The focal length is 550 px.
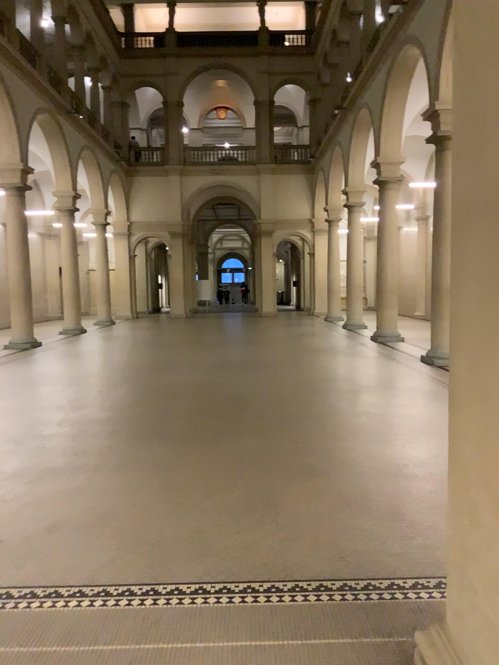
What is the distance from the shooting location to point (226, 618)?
2553 mm

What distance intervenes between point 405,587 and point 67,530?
6.77 feet

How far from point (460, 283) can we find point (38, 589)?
251 centimetres

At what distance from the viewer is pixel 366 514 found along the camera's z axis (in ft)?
11.9

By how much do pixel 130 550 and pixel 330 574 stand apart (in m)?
1.15

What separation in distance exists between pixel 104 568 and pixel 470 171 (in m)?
2.66

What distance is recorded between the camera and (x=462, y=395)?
6.18 ft

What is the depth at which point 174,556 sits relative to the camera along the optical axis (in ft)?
10.3

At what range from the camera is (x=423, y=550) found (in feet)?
10.3

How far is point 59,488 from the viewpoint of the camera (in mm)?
4180

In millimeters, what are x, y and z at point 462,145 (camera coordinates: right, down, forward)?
(700, -588, 1806)

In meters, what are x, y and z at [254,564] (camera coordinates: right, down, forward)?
(0.03, 1.31, 3.03)

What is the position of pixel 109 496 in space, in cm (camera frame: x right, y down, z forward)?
(-101, 124, 402)

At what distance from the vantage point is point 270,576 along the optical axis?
2891 millimetres

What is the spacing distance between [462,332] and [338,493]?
2.40 metres

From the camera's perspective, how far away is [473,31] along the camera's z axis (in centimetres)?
169

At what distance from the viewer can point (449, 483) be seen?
1936 mm
